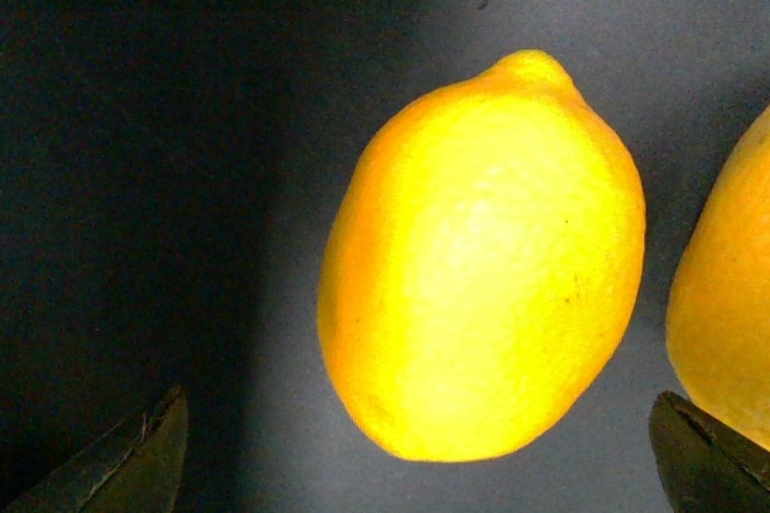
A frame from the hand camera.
How wide must the gripper open to fit around the lemon?
About 0.072 m.
From where this photo was taken, how far away is the lemon?
About 0.092 m.
